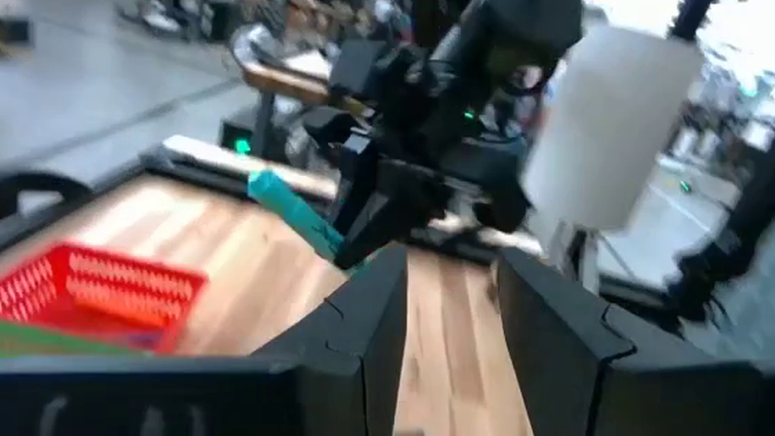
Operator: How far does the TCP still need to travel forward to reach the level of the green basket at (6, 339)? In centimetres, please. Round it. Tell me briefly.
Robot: To be level with the green basket at (6, 339), the gripper must still advance 18 cm.
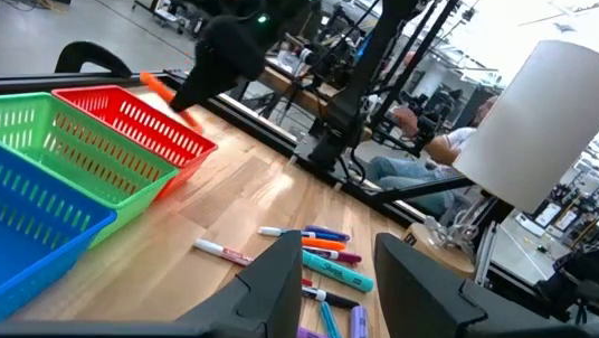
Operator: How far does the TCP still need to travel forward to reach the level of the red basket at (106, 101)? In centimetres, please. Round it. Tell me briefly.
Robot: To be level with the red basket at (106, 101), the gripper must still advance 36 cm.
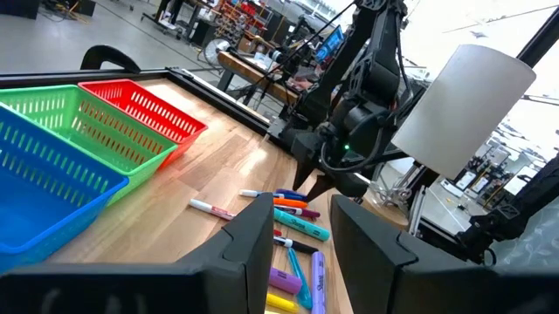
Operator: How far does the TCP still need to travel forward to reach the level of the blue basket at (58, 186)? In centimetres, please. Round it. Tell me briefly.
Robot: To be level with the blue basket at (58, 186), the gripper must still advance 15 cm.
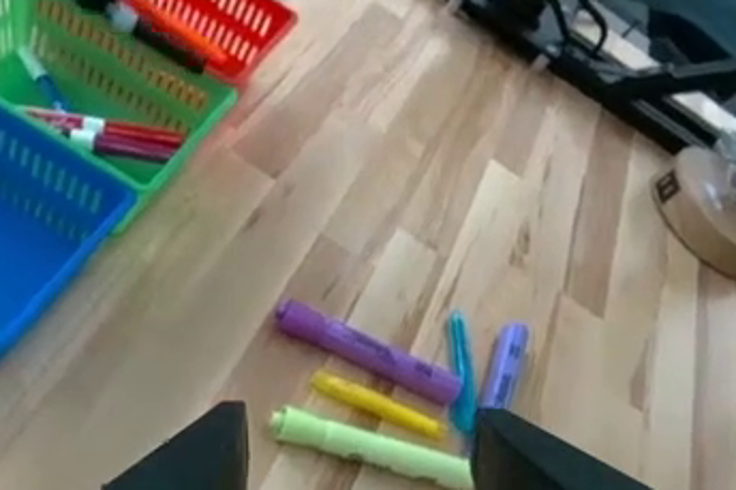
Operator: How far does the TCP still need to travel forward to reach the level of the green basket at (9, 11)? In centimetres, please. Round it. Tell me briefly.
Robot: To be level with the green basket at (9, 11), the gripper must still advance 36 cm.
